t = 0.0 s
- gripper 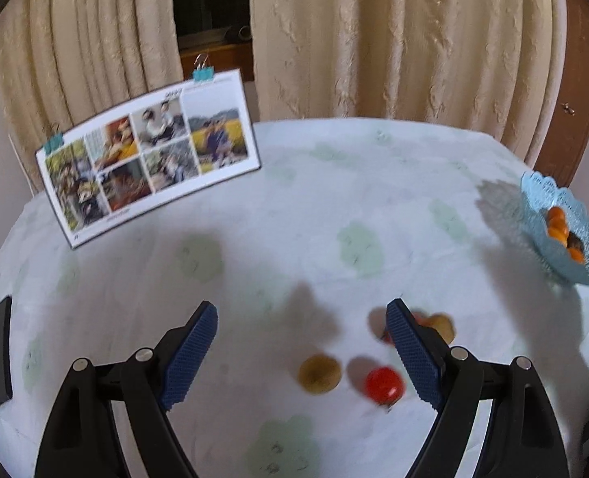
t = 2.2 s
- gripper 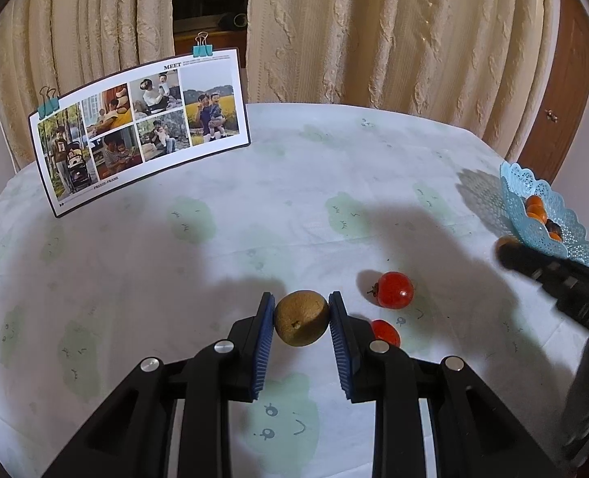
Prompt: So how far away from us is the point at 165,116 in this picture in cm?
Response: From where the picture was taken, the point at 165,116 is about 25.0 cm away.

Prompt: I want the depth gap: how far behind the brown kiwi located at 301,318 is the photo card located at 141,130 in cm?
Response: In this image, the photo card located at 141,130 is behind the brown kiwi located at 301,318 by roughly 13.4 cm.

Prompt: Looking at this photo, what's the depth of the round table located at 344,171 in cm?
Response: The range from the camera to the round table located at 344,171 is 29.6 cm.

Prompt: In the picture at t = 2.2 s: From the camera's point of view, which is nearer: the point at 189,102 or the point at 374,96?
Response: For the point at 189,102 versus the point at 374,96, closer to the camera is the point at 189,102.

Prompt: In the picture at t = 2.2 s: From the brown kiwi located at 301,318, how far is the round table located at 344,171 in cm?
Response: The real-world distance between the brown kiwi located at 301,318 and the round table located at 344,171 is approximately 23.1 cm.

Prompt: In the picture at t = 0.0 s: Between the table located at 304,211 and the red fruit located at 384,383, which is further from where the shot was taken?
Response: Comparing how far the red fruit located at 384,383 and the table located at 304,211 are from the camera, the farther is the table.

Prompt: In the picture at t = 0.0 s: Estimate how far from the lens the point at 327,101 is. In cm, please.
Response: The distance between the lens and the point at 327,101 is 53.8 cm.

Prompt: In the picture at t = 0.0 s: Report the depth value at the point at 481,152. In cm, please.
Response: The point at 481,152 appears at a camera distance of 38.9 cm.

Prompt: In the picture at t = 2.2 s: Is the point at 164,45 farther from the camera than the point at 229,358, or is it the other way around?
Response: Of the point at 164,45 and the point at 229,358, the one sitting further away is the point at 164,45.

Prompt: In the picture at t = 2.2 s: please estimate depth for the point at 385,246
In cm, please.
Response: The point at 385,246 has a depth from the camera of 21.6 cm.

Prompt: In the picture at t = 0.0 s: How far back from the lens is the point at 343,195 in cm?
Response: Seen from the camera, the point at 343,195 lies at a depth of 28.5 cm.

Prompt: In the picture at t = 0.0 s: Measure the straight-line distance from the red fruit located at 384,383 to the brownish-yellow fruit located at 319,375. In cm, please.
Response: From the red fruit located at 384,383 to the brownish-yellow fruit located at 319,375 it is 4.0 cm.

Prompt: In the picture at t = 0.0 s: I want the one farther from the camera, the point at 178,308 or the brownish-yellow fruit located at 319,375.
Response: Measured from the camera, the farther of the point at 178,308 and the brownish-yellow fruit located at 319,375 is the point at 178,308.

